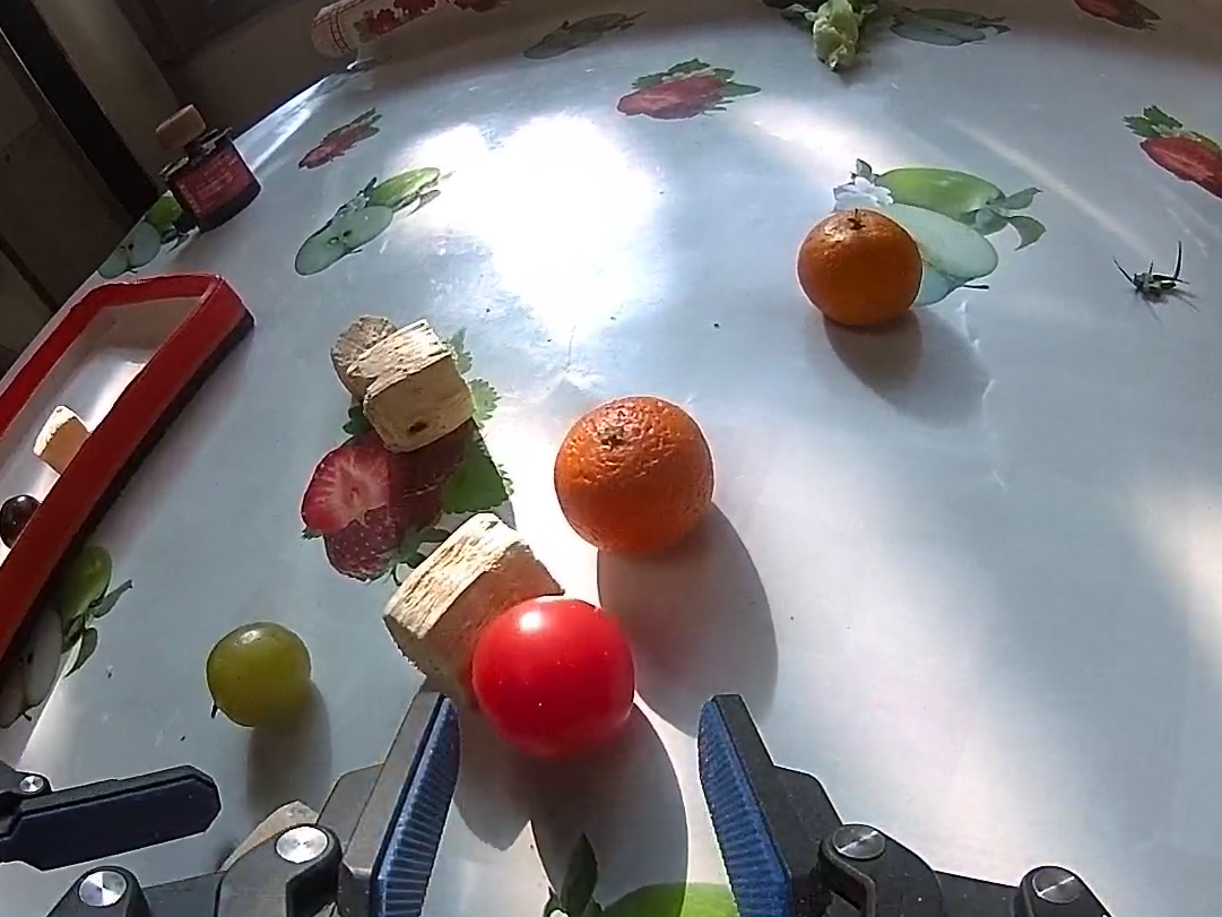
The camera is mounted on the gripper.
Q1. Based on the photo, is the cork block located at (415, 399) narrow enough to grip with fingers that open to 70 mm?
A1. Yes

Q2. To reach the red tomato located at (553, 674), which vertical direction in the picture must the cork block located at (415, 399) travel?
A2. Down

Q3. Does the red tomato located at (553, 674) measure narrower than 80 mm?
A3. Yes

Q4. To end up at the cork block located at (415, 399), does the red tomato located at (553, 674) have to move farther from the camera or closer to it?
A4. Farther

